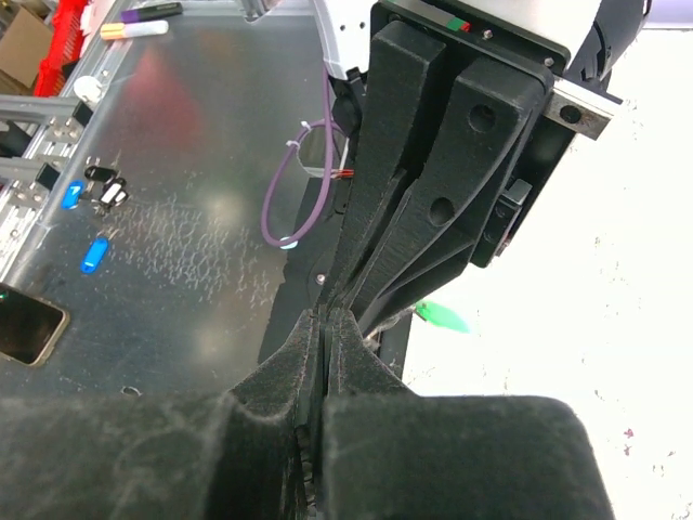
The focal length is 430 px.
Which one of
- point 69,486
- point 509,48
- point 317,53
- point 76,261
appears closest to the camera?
point 69,486

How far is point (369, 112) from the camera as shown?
13.7 centimetres

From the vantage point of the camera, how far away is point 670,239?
0.44 m

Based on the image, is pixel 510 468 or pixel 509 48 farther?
pixel 509 48

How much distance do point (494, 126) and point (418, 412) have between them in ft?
0.34

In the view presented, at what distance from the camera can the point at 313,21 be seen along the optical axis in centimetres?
66.8

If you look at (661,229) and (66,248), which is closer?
(661,229)

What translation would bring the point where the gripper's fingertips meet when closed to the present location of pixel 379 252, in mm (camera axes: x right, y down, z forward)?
(16, -23, 2)

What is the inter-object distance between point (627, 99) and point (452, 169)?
1.739ft

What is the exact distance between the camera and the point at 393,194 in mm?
148

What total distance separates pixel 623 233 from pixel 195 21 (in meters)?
0.73

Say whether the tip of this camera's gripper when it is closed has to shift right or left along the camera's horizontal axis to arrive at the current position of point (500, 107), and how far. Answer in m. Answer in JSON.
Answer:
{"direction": "right", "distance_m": 0.045}

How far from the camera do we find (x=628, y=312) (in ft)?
1.38

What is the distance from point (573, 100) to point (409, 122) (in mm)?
46

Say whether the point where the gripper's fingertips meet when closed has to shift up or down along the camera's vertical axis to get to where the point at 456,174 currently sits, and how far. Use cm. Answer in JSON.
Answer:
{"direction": "up", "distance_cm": 4.6}

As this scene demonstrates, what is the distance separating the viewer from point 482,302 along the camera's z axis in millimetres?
448

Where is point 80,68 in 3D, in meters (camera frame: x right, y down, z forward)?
(-0.454, -0.328, 0.707)

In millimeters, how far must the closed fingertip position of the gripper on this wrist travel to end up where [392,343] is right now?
313

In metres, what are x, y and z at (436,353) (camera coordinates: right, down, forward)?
(0.089, 0.093, 0.435)

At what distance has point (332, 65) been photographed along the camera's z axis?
0.41 m

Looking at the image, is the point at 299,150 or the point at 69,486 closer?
the point at 69,486

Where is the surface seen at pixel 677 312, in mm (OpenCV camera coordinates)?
(322, 49, 413)

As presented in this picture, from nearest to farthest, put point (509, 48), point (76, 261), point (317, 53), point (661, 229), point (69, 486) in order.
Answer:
point (69, 486)
point (509, 48)
point (661, 229)
point (76, 261)
point (317, 53)

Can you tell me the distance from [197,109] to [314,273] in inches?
13.21

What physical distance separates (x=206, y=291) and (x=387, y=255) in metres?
0.40

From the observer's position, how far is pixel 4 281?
563 millimetres

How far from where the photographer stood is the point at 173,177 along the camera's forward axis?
58.6cm
